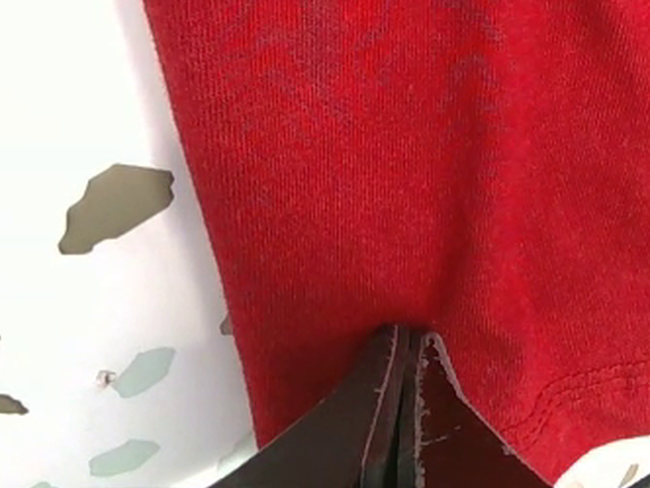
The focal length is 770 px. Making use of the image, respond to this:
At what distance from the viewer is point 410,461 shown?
0.08 meters

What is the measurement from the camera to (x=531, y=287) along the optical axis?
0.497 ft

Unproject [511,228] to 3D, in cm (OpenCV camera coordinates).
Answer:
(3.6, -0.3, 14.2)

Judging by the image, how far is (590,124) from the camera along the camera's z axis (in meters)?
0.14

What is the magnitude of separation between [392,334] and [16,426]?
63mm

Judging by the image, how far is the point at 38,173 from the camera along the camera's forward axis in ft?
0.38

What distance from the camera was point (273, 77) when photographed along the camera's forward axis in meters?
0.12

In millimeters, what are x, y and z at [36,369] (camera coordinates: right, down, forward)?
(-45, 20, 130)

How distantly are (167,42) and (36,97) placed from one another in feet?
0.06

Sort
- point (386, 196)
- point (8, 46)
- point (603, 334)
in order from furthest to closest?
point (603, 334) > point (386, 196) > point (8, 46)

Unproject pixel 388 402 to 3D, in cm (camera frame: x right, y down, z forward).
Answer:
(0.9, 2.1, 10.4)

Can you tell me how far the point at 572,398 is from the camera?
6.57 inches

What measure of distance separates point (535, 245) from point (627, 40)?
0.141ft

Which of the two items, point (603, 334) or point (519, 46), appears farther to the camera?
point (603, 334)

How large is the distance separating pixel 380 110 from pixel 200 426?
2.65 inches

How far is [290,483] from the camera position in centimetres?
7.8

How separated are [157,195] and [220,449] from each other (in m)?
0.06

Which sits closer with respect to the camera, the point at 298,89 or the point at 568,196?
the point at 298,89

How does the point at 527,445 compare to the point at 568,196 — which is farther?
the point at 527,445

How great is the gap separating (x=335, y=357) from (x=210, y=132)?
4.8 cm

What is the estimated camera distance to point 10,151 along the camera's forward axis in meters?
0.11

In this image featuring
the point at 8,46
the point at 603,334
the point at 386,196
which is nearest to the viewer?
the point at 8,46

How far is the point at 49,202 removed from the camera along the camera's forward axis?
11.8cm
